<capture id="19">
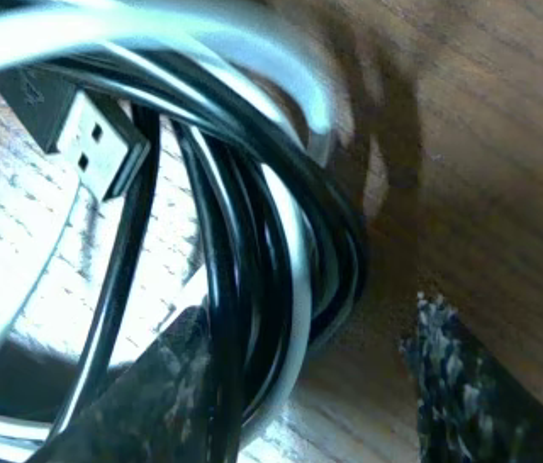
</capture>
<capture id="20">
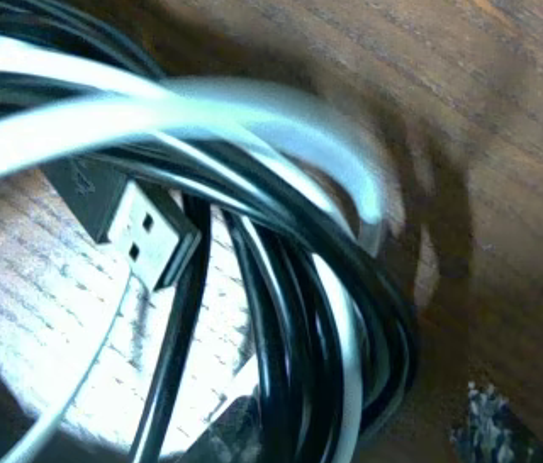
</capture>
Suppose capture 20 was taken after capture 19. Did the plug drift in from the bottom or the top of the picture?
the top

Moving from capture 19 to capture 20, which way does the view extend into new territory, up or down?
up

